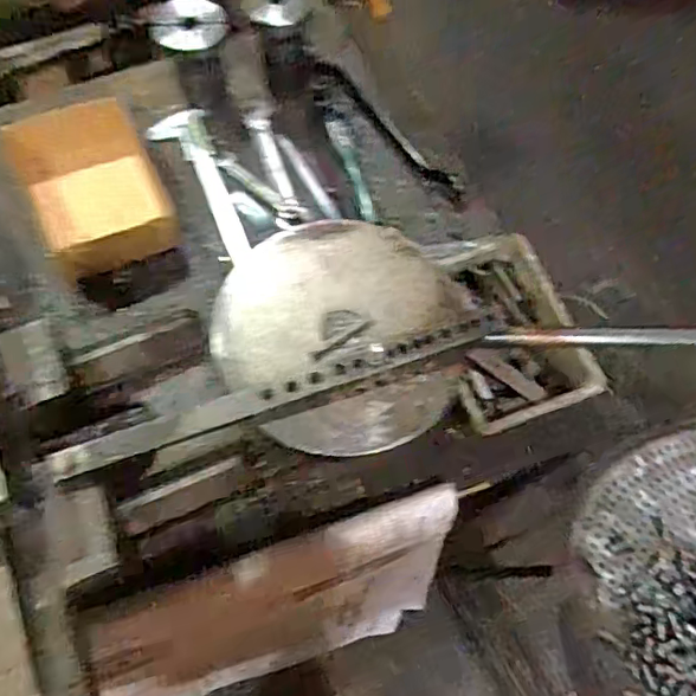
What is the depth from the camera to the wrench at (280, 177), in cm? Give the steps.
Edge pixels: (257, 111), (295, 225)
Actual size across the line of sight: about 12.8 cm
Size in the image = sqrt((295 - 257)^2 + (225 - 111)^2) = 120 px
Focal length: about 670 px
Depth = focal length * actual size / size in the image = 670 * 12.8 / 120 = 71.5 cm
